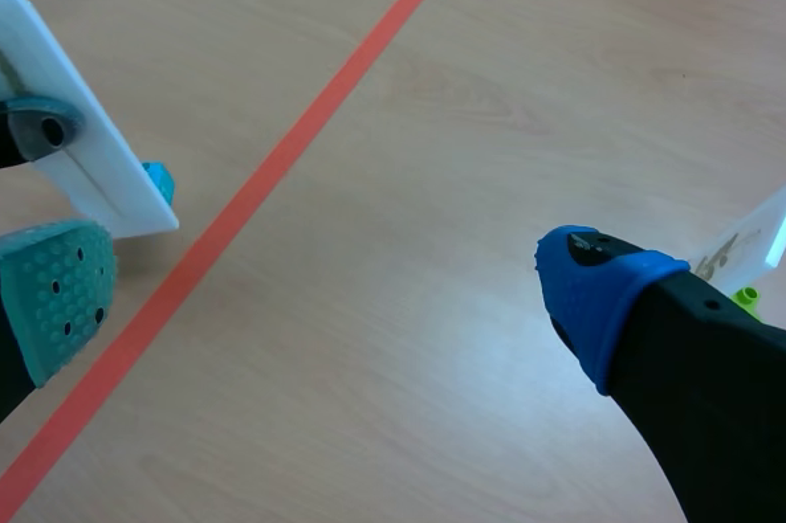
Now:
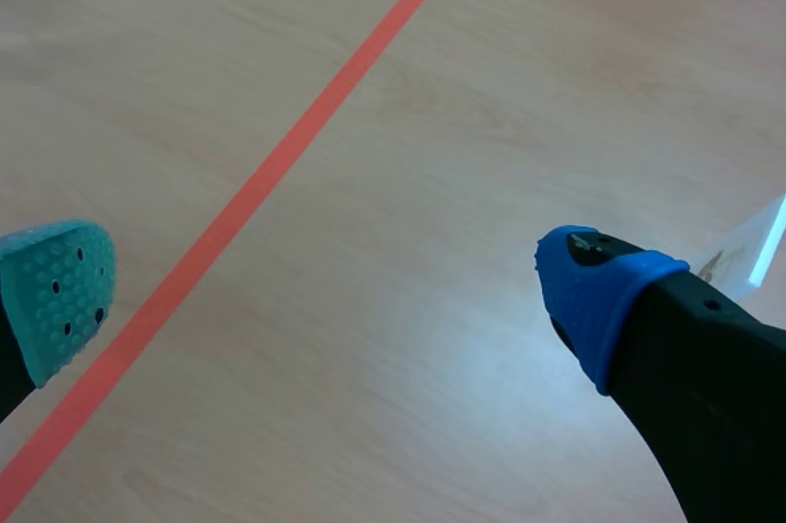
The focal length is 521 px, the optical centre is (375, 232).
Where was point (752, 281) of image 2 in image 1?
[768, 261]
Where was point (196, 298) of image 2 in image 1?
[207, 286]
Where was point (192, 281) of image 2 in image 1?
[203, 269]
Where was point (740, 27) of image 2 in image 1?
[753, 11]
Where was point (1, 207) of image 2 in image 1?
[13, 197]
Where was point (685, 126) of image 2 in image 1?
[697, 112]
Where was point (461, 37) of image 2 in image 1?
[470, 25]
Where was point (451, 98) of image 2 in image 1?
[460, 86]
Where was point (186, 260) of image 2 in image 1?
[196, 248]
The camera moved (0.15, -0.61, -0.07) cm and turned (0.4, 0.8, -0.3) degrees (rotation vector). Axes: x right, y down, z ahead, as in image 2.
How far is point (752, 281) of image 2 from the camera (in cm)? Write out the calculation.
In image 1: (768, 261)
Lens distortion: too large to triangulate
Estimated depth ≈ 23.3 cm
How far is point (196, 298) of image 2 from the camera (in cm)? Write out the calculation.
In image 1: (207, 286)
Lens distortion: small
Without the rotation = (207, 286) rotated by (-0.4, -0.8, 0.3) degrees = (199, 289)
Parallax in y = 289 − 298 = -9 px, too small to triangulate
Estimated depth ≈ 33.4 cm
